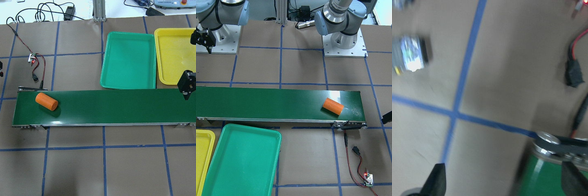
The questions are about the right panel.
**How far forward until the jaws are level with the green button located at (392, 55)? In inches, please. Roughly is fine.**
That'd be 3 inches.

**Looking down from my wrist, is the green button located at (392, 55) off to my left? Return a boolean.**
true

